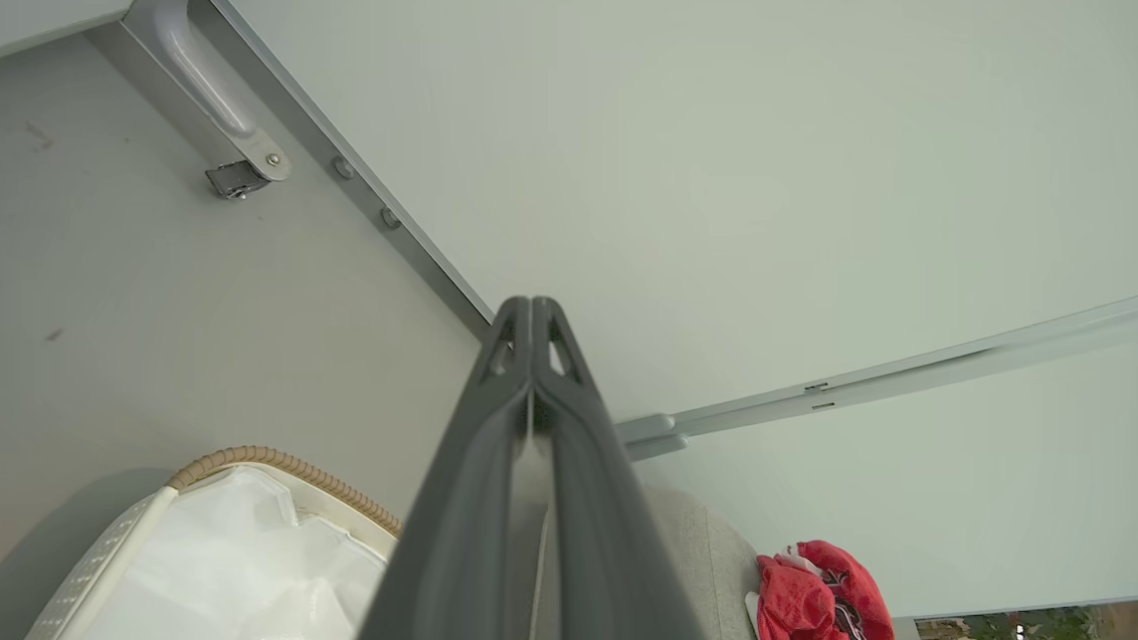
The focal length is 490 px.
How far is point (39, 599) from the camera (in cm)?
32.7
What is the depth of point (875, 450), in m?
0.868
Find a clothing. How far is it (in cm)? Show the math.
Position in the image: (822, 604)
Edge pixels: (757, 601), (884, 601)
Apparent size = 884 - 757 = 127 px
Actual size ≈ 13.9 cm
Distance = focal length · actual size / apparent size = 490 · 13.9 / 127 = 53.6 cm
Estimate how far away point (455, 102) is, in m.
0.591
